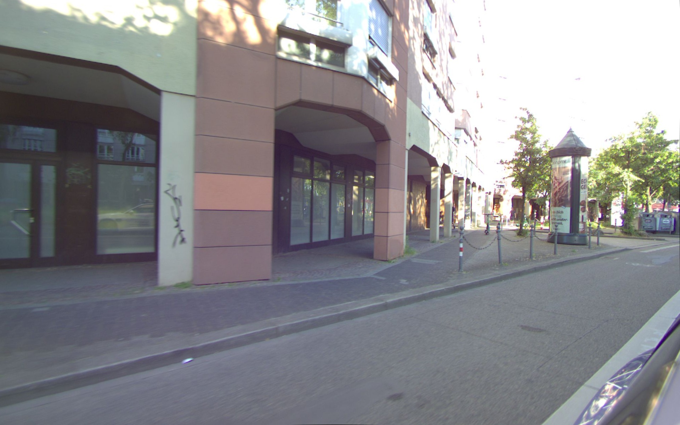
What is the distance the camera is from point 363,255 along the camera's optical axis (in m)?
9.81

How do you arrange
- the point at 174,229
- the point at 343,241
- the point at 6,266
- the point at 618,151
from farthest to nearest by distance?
the point at 618,151, the point at 343,241, the point at 6,266, the point at 174,229

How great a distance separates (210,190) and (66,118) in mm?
3993

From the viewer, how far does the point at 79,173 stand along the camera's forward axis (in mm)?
7446

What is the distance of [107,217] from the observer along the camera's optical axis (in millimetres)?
7760

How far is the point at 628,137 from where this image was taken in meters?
23.2

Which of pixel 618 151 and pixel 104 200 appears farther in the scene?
pixel 618 151

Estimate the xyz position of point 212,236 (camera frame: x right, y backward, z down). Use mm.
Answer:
(-2107, -6026, 462)

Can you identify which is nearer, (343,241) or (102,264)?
(102,264)

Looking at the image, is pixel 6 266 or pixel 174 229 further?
pixel 6 266

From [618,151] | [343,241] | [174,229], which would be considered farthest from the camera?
[618,151]

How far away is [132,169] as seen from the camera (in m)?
7.94

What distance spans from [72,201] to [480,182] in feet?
89.5

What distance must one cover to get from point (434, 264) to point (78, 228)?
8126 mm

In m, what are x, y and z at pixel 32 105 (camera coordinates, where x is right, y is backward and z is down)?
(-6.08, -7.07, -1.99)

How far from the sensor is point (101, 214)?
303 inches

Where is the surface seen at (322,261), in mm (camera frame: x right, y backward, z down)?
(-317, -8697, 1261)

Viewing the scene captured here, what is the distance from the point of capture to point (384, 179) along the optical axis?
9279 mm

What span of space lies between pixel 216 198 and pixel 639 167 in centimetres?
2836

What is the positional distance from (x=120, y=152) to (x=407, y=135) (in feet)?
31.1

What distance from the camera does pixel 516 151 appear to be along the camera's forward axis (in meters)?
19.5

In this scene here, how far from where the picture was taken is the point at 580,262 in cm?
1114

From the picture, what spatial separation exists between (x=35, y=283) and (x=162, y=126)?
3.24 meters
